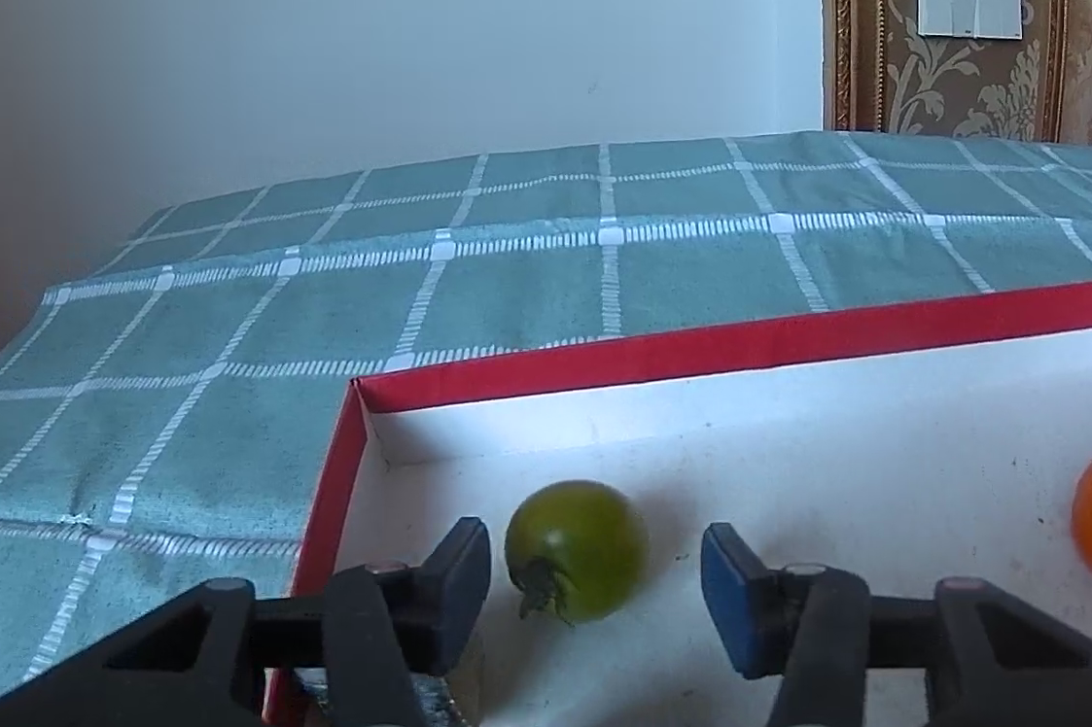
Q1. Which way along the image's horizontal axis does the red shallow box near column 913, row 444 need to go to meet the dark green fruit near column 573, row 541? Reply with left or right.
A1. left

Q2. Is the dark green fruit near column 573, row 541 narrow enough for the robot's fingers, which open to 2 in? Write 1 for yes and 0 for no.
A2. 1

